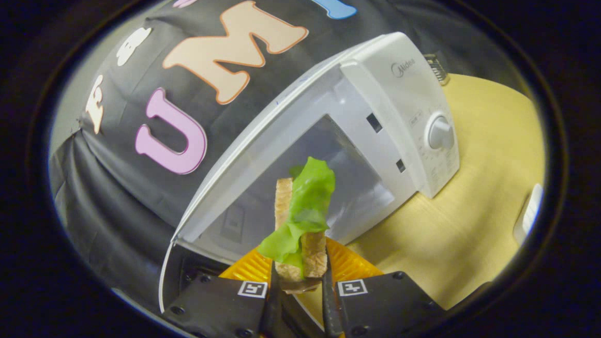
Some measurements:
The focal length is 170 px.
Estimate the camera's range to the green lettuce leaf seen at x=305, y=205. 10.4 cm
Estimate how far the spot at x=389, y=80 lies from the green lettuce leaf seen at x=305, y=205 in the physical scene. 12.6 cm
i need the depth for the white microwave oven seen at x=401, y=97 10.6 cm
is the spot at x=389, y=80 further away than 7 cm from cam Yep
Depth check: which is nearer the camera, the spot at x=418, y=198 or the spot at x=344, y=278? The spot at x=344, y=278
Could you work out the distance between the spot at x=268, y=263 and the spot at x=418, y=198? 25.5 cm
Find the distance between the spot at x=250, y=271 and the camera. 8.0 cm
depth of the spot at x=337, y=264 9.0 cm
